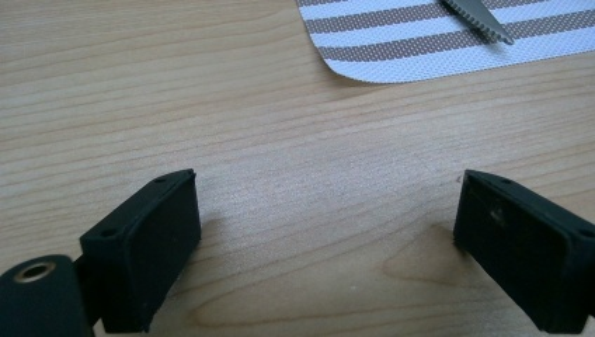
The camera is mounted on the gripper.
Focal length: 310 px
Which is closer to where the photo was taken from, the spot at pixel (286, 52) or the spot at pixel (214, 313)?
the spot at pixel (214, 313)
Which is closer to where the photo was taken from, the spot at pixel (191, 40) or the spot at pixel (476, 141)?
the spot at pixel (476, 141)
I want to know how far the spot at pixel (2, 70) is from the camera. Report lengths in cm. Round it. Spell it out.
thirteen centimetres
Guess how far the spot at pixel (455, 37) is from the lens. Report lengths in cm. Round it. Spell it out.
fourteen centimetres
How far is the spot at pixel (455, 37) to the spot at pixel (286, 52), in cm? Round it. Spell it out.
eight centimetres
What is the distance between the camera and the spot at pixel (16, 63), in cm? Round it. Spell it out.
thirteen centimetres
